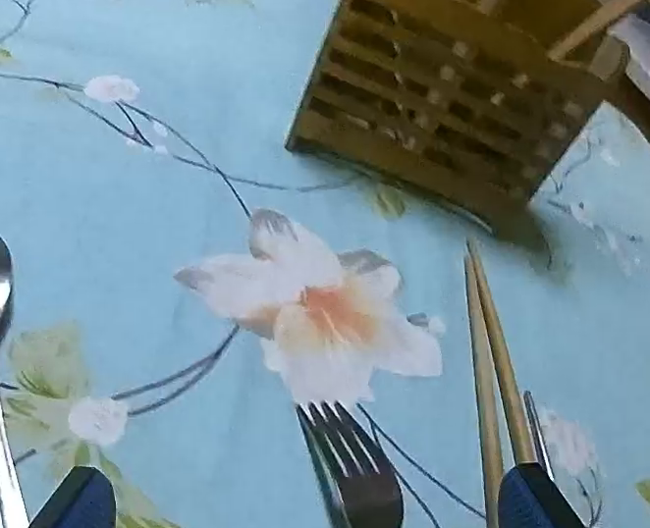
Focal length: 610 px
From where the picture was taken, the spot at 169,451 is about 18 centimeters away.
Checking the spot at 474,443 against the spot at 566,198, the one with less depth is the spot at 474,443.
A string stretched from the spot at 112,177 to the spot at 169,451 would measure 14 centimeters.
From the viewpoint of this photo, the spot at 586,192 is 45 centimeters away.
